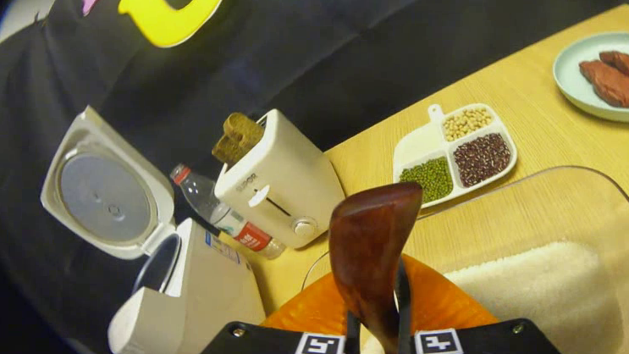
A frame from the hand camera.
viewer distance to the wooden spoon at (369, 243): 8.0 cm
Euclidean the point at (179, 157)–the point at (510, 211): 82.2 cm
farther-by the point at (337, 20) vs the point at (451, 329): 39.5 cm
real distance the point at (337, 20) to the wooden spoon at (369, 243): 54.1 cm
